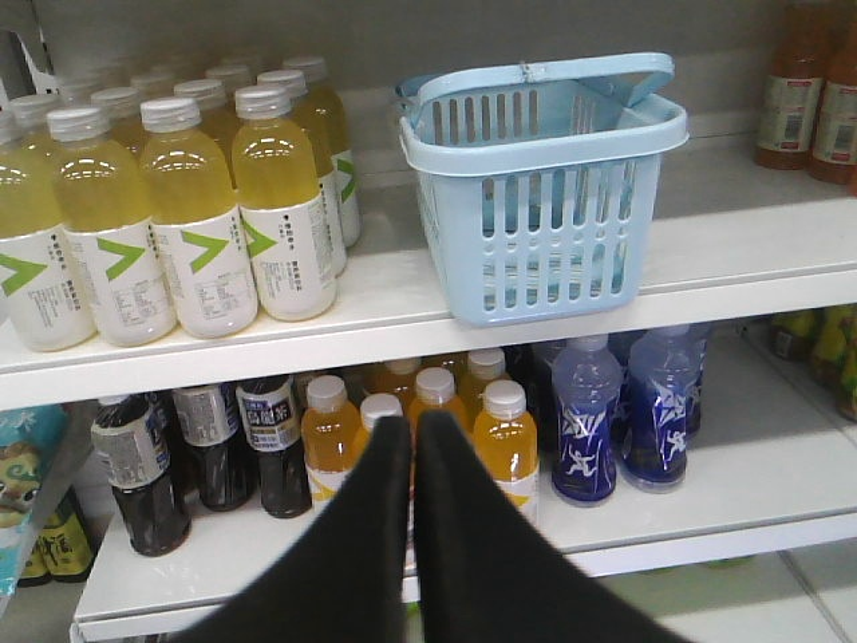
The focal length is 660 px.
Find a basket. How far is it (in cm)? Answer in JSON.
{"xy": [536, 241], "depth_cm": 48.2}
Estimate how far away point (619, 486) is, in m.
0.760
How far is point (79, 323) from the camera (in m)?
0.536
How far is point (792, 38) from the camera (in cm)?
73.1
